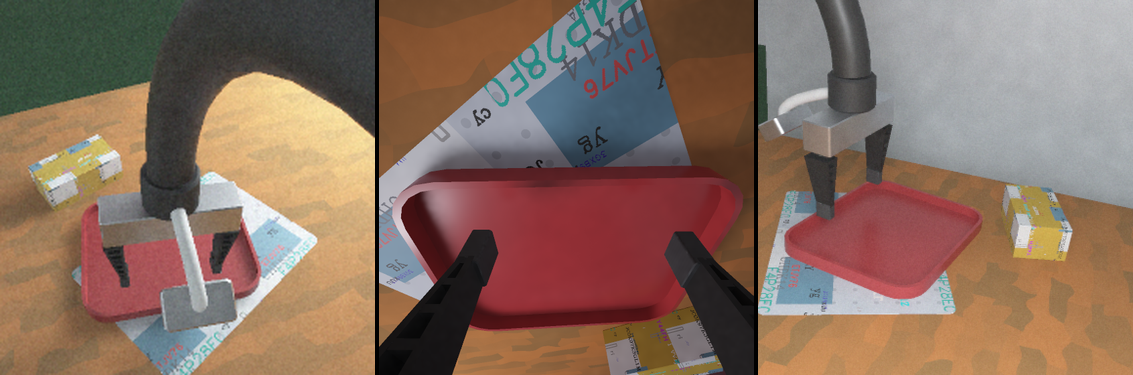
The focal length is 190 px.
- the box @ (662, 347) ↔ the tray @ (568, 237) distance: 193 mm
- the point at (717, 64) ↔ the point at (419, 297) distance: 295 mm
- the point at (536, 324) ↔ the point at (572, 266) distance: 95 mm
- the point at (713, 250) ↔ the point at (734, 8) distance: 150 mm
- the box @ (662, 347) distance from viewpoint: 215 mm
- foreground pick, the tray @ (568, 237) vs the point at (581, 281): The tray @ (568, 237)
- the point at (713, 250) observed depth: 147 mm
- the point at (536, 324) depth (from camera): 205 mm
